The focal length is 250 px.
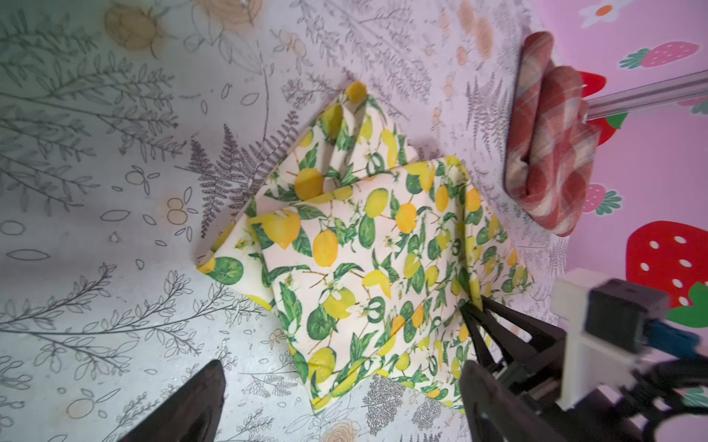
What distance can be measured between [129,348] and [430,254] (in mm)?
221

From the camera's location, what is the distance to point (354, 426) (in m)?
0.219

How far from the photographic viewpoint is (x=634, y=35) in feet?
1.360

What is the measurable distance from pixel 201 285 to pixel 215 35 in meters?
0.129

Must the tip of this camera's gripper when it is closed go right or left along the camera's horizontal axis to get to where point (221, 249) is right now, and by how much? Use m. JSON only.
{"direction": "left", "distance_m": 0.065}

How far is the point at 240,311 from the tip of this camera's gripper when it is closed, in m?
0.088

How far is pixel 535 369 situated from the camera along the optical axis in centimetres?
19.0

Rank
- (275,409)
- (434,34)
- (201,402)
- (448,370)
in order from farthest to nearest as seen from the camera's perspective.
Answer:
1. (448,370)
2. (434,34)
3. (275,409)
4. (201,402)

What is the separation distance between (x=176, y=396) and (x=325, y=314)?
0.096 m

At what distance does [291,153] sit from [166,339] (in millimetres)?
121

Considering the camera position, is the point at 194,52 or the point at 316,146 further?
the point at 316,146

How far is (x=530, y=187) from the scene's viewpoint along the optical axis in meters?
0.317

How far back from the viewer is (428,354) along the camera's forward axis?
0.826 ft

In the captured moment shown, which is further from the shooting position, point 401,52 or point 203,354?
point 401,52

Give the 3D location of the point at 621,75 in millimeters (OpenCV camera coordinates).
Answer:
(553, -292, 495)

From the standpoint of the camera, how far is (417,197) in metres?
0.210

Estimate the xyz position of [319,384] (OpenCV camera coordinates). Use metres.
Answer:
(-0.016, 0.094, 0.162)

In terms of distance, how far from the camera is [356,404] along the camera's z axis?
0.218 meters

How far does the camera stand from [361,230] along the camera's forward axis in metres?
0.175

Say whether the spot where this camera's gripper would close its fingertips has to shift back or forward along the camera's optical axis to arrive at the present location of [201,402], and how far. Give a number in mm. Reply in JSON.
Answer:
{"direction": "back", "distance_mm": 17}

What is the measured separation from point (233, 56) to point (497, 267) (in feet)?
1.036

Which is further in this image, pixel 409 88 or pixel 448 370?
pixel 448 370

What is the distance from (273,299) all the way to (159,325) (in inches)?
2.31

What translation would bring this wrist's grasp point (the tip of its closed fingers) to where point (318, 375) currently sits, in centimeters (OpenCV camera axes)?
(-1.6, 3.7, 6.7)

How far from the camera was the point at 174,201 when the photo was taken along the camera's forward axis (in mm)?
130

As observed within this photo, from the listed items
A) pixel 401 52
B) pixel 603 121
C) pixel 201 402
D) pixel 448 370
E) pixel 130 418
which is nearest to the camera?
pixel 201 402

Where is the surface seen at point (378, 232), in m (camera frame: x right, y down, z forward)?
(0.025, 0.001, 0.185)
